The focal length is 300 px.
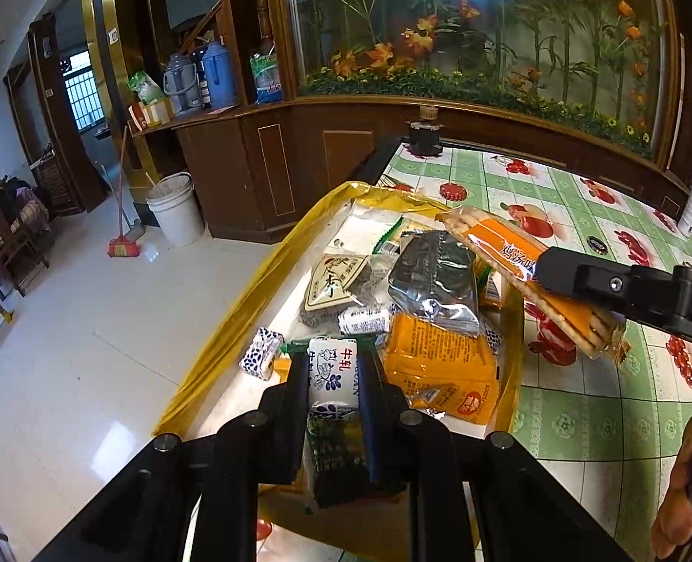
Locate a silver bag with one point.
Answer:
(436, 275)

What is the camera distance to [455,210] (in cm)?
15.2

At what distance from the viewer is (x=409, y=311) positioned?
0.640 feet

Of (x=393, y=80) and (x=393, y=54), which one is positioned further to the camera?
(x=393, y=80)

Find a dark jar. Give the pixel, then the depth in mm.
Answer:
(423, 133), 481 mm

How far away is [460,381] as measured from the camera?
0.533ft

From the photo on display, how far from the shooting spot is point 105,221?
82.70 inches

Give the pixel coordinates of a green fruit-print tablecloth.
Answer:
(586, 416)

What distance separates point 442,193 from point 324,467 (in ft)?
1.223

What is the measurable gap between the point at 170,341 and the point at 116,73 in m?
1.642

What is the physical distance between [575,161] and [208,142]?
1665 millimetres

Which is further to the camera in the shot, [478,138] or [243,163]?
[243,163]

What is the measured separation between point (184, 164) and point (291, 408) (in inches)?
80.17

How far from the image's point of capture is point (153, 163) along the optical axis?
1.496m

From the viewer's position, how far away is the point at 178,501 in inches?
1.92

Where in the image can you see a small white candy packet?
(331, 371)

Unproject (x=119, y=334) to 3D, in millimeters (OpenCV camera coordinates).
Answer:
(-1131, 267, 1183)

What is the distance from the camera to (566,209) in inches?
14.58

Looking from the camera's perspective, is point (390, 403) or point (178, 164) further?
point (178, 164)

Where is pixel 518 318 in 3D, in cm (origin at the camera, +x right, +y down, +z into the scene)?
(13.2, 2.8, 20.2)

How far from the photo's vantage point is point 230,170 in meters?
1.315

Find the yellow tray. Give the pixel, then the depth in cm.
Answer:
(228,333), 18.2 cm

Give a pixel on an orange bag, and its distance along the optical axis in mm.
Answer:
(436, 363), 161 mm
